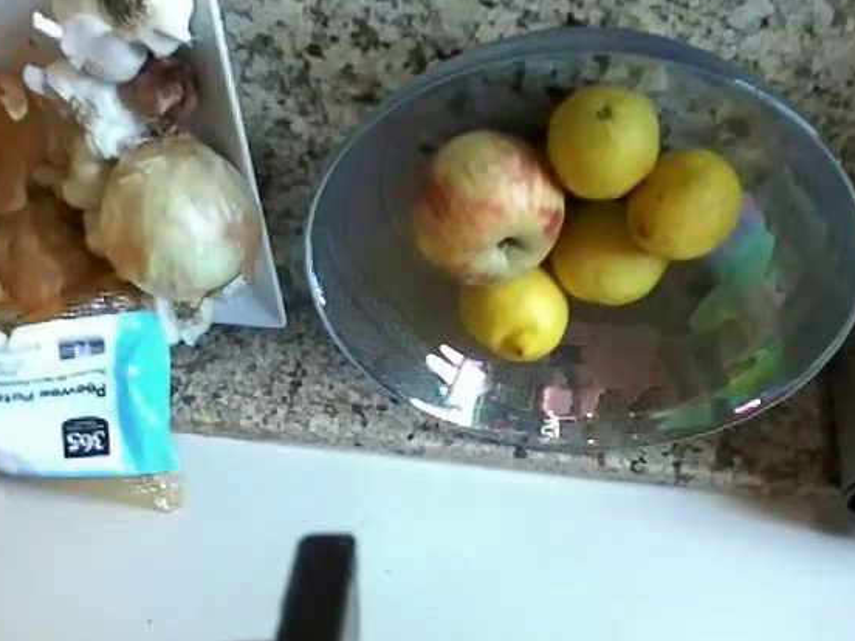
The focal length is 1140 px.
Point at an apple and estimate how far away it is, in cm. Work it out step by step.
Location: (488, 198)
Opposite edges: (450, 273), (527, 144)
Span in the image = sqrt((527 - 450)^2 + (273 - 144)^2) = 150 px
Real span ≈ 8.3 cm
Depth = focal length * real span / span in the image = 1140 * 8.3 / 150 = 63.1 cm
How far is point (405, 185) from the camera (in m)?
0.616
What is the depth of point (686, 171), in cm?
60.3
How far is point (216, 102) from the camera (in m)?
0.616
